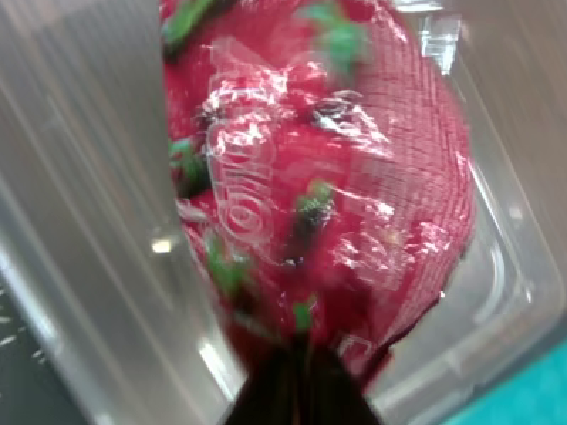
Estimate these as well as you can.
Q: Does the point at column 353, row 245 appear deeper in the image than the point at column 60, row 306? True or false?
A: False
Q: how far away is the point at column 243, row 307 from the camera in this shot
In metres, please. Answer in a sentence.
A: The depth of the point at column 243, row 307 is 0.092 m.
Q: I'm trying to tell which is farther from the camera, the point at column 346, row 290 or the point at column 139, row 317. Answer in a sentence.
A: Of the point at column 346, row 290 and the point at column 139, row 317, the one sitting further away is the point at column 139, row 317.
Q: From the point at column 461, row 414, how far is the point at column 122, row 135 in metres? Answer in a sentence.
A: The distance of the point at column 461, row 414 from the point at column 122, row 135 is about 0.217 m.
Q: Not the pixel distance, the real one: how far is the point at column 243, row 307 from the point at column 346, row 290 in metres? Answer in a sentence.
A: The 3D distance between the point at column 243, row 307 and the point at column 346, row 290 comes to 0.021 m.
